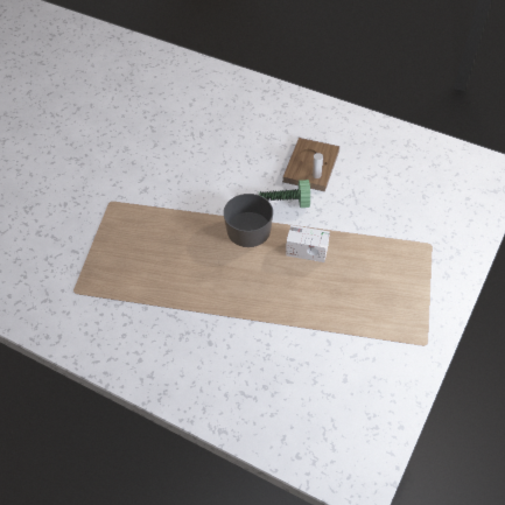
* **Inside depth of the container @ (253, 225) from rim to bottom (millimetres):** 42
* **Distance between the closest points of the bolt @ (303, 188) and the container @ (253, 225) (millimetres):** 11
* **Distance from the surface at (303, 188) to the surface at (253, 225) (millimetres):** 106
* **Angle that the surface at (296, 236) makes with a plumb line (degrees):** 89
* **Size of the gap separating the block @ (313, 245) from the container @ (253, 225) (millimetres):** 32
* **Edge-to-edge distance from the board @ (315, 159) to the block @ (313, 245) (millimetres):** 122
